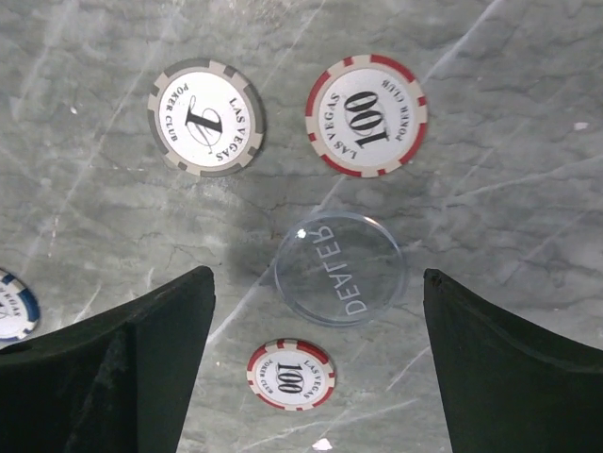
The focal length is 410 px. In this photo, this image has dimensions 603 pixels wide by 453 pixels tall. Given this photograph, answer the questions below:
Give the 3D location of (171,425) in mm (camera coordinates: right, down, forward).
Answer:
(-35, 54, 113)

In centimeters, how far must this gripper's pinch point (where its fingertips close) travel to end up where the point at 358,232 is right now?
2.3

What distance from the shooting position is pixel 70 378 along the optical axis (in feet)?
0.233

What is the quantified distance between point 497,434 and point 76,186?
0.526 ft

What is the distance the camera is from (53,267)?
0.590 feet

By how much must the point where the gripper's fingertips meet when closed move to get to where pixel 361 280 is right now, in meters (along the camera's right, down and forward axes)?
(0.018, 0.004, 0.013)

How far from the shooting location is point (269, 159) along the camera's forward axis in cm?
14.7

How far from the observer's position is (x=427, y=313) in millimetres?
138

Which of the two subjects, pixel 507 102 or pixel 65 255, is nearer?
pixel 507 102

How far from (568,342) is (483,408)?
0.023 metres

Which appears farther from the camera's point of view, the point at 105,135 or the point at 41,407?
the point at 105,135

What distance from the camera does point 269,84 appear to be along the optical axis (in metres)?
0.136

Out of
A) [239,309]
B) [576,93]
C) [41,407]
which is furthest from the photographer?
[239,309]

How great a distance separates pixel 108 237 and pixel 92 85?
0.059m

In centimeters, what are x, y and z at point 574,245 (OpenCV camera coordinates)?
(10.2, 0.7, 14.4)

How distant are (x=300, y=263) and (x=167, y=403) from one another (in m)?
0.071

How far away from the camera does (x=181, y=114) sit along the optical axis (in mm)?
143

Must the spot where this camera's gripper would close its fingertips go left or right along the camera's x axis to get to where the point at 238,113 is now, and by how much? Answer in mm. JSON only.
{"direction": "left", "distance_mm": 27}

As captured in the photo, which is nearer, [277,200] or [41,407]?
[41,407]

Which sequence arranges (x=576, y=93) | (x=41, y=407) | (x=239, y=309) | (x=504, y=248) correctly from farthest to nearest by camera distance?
(x=239, y=309)
(x=504, y=248)
(x=576, y=93)
(x=41, y=407)

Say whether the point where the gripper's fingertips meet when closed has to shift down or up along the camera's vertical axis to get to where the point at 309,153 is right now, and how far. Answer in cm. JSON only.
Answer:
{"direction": "up", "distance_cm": 4.4}

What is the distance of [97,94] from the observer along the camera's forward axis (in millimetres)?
146

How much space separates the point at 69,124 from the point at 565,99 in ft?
0.560

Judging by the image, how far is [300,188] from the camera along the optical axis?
0.493 feet

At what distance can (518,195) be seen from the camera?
14.0 centimetres

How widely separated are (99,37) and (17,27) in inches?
1.08

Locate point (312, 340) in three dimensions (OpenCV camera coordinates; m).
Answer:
(0.005, 0.049, 0.178)
